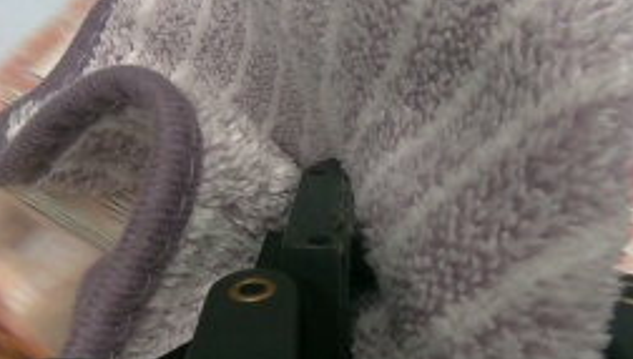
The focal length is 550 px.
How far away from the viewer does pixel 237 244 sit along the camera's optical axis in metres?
0.096

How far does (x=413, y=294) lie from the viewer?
0.072 m

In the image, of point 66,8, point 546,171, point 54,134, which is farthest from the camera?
point 66,8

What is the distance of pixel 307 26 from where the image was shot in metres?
0.096

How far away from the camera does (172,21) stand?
12.2 cm

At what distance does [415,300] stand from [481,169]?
0.064ft

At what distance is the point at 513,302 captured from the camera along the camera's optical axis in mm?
61

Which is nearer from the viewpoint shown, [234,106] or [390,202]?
[390,202]

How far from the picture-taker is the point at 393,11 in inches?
3.16

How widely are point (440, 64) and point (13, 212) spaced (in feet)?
0.322

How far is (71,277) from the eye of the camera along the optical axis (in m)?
0.116

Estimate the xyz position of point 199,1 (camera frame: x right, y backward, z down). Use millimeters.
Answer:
(-24, -118, -38)

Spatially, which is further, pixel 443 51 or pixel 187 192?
pixel 187 192

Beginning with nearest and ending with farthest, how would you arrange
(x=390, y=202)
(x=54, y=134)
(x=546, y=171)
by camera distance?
(x=546, y=171) → (x=390, y=202) → (x=54, y=134)

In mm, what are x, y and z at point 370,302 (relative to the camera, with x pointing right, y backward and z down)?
(8, -82, 19)

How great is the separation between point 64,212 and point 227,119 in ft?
0.125

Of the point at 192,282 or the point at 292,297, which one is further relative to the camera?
the point at 192,282

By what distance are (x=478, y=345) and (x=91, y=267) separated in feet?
0.274

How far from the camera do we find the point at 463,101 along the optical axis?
7.0cm

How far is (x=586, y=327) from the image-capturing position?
0.193ft

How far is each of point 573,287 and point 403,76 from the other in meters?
0.038

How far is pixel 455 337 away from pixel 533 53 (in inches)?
1.38

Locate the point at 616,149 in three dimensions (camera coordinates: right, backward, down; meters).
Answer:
(0.032, -0.056, -0.003)
